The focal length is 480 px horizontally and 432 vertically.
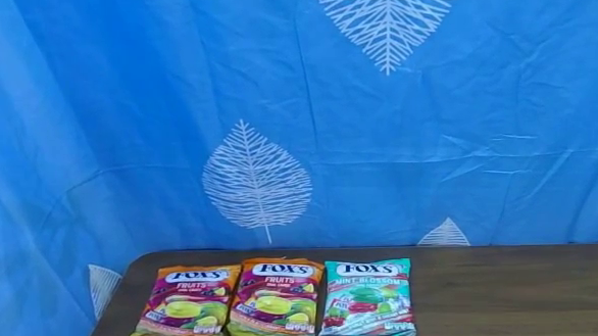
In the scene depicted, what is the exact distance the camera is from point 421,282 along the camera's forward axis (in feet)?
2.359

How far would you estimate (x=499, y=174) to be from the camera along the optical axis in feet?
2.242

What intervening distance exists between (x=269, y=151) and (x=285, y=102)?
9.1cm

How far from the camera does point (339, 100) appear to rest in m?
0.630

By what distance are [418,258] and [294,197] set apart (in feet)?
0.769

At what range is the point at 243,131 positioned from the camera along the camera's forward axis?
2.194 ft

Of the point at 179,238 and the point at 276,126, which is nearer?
the point at 276,126

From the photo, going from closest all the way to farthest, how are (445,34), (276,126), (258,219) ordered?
(445,34)
(276,126)
(258,219)

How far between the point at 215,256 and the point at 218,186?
185 millimetres

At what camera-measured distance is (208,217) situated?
2.601 ft

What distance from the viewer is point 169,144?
0.697 meters

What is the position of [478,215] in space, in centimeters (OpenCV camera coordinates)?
(28.9, 8.4, 74.8)

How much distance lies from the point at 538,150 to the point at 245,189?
430 mm

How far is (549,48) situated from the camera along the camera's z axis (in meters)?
0.555

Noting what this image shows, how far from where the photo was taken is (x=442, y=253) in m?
0.782

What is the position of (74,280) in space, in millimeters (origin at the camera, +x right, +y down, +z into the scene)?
(-310, 173, 689)

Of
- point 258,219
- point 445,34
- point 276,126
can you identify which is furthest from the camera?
point 258,219

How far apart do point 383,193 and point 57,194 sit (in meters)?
0.459

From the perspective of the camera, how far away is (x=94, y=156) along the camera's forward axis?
0.712 m

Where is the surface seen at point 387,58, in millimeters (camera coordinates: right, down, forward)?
(109, -150, 581)

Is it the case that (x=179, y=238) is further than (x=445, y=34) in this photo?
Yes

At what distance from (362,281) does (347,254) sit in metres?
0.135
